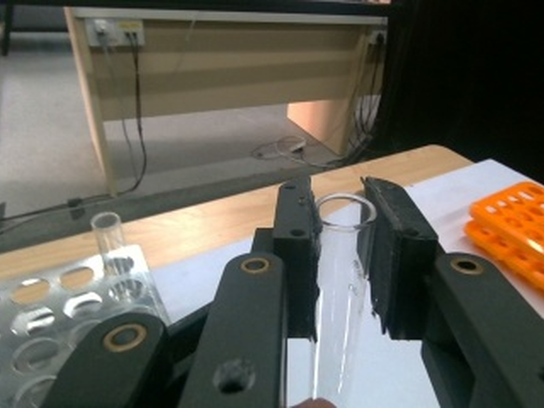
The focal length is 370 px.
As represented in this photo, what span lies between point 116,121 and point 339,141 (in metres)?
1.091

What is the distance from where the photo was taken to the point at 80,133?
207.0 centimetres

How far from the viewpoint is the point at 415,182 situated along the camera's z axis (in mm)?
536

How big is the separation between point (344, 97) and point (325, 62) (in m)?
0.233

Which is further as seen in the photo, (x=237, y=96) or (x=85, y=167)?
(x=85, y=167)

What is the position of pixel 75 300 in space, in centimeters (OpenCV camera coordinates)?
(-11.1, 5.5, 21.6)

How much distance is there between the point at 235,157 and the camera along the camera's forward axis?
194.5 centimetres

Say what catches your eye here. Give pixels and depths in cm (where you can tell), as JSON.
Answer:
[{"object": "metal rack", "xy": [16, 332], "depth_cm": 19.8}, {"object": "clear test tube", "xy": [340, 281]}]

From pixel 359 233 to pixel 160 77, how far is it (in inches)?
57.85

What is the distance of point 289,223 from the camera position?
86mm

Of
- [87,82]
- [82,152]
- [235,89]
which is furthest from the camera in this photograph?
[82,152]

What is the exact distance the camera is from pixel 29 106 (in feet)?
7.677

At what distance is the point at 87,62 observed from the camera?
128.1 cm

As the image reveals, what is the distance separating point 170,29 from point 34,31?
2.804 m

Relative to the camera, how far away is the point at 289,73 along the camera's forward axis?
1.674 m

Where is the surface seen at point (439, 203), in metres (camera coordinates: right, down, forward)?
(0.218, -0.001, 0.462)

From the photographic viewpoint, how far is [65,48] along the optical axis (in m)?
3.448

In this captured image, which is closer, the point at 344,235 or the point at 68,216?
the point at 344,235
